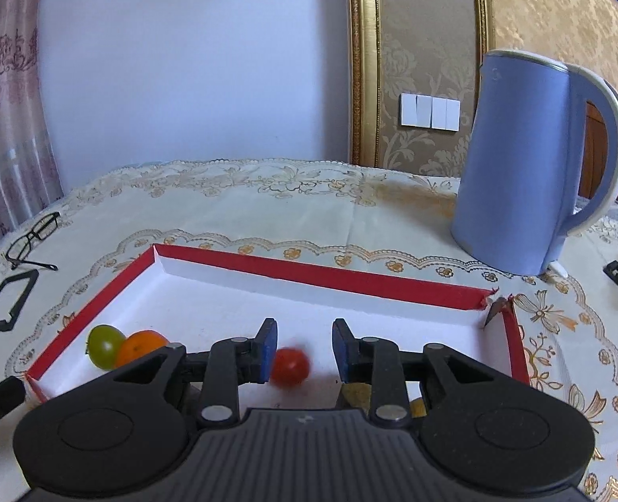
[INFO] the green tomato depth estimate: 17 centimetres.
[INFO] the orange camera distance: 16 centimetres.
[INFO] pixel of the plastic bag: No plastic bag in view.
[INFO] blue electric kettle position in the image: (527, 169)
